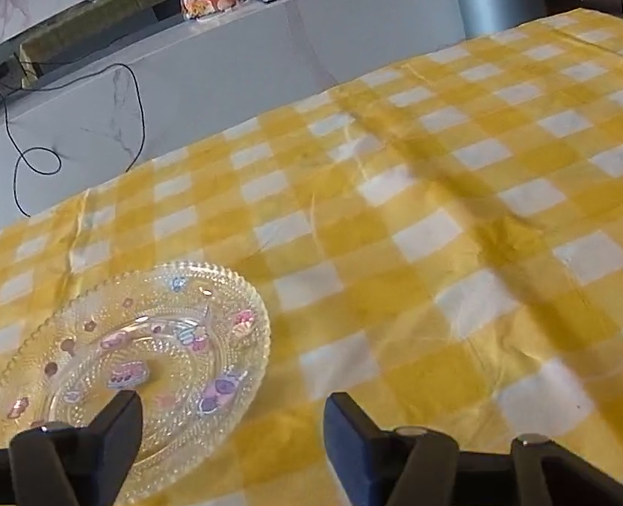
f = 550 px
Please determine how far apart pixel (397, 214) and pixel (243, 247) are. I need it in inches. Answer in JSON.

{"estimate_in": 3.4}

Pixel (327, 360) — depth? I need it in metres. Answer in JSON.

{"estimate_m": 0.228}

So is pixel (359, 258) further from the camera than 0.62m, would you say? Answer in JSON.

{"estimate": false}

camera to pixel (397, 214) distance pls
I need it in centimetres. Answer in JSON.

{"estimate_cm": 29.5}

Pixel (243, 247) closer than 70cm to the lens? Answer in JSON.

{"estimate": true}

